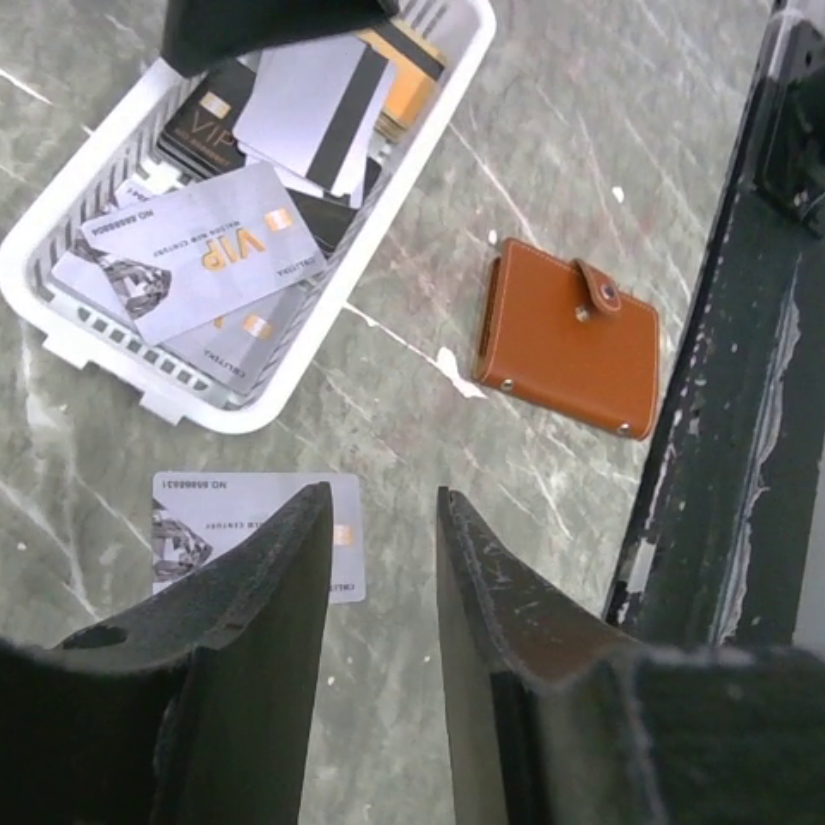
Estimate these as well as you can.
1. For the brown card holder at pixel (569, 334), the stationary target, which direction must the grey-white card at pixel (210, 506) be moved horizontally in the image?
right
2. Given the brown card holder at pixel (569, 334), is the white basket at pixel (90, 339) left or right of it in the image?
left
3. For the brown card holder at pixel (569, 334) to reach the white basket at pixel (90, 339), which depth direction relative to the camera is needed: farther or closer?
closer
